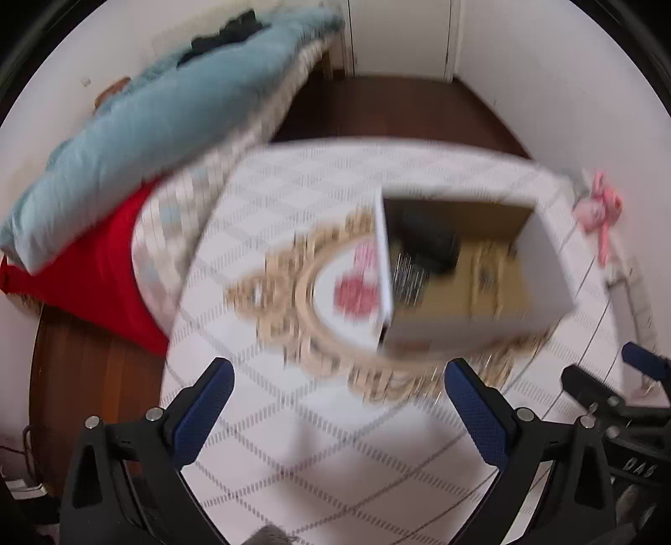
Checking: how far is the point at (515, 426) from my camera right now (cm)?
5.7 centimeters
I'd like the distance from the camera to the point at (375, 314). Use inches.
9.3 inches
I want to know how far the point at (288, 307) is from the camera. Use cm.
24.7 centimeters
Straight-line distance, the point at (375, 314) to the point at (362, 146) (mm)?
274 millimeters
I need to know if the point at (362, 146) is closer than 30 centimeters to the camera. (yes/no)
no
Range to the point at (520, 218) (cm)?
21.9 centimeters
